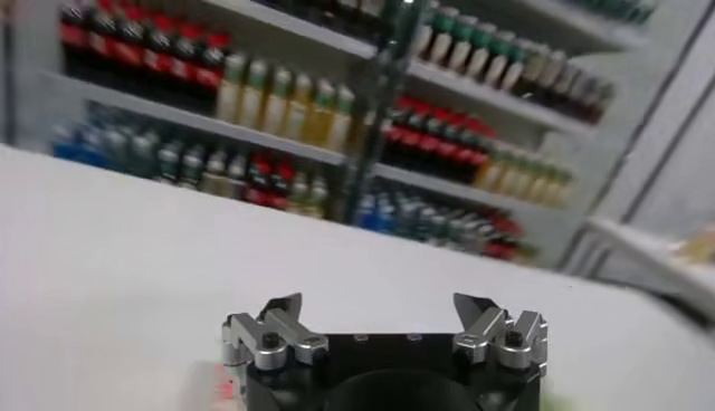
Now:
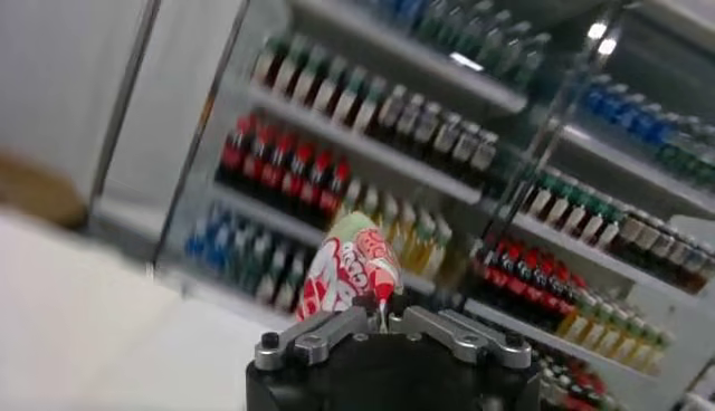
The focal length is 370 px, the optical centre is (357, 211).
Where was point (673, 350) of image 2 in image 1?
[577, 183]
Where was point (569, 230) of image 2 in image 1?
[472, 76]
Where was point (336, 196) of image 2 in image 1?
[217, 70]
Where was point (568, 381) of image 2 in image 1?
[488, 230]
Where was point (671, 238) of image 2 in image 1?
[571, 72]
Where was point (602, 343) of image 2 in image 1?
[516, 188]
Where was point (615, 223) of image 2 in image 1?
[517, 63]
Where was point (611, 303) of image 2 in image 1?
[520, 148]
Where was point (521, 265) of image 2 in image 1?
[430, 122]
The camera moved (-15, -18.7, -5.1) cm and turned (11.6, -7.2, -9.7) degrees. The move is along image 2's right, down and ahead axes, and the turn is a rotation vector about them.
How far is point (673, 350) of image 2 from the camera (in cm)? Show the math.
Match in image 1: (577, 183)
Lens distortion: small
With the camera's turn undone = (577, 183) rotated by (-11.6, 7.2, 9.7) degrees = (645, 305)
Disparity in y = 305 − 350 = -45 px
Pixels from centre = 305 − 211 = 94 px
Depth = (focal length × move down − pixels from centre × move ahead) ÷ disparity = (370 × (-18.7) − 94 × (-5.1)) ÷ (-45) = (-6919 − (-479.4)) ÷ (-45) = -6439.6 ÷ (-45) = 143.1 cm
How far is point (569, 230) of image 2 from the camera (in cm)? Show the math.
Match in image 1: (472, 76)
Lens distortion: small
With the camera's turn undone = (472, 76) rotated by (-11.6, 7.2, 9.7) degrees = (534, 176)
Disparity in y = 176 − 230 = -54 px
Pixels from centre = 176 − 211 = -35 px
Depth = (focal length × move down − pixels from centre × move ahead) ÷ disparity = (370 × (-18.7) − (-35) × (-5.1)) ÷ (-54) = (-6919 − 178.5) ÷ (-54) = -7097.5 ÷ (-54) = 131.4 cm
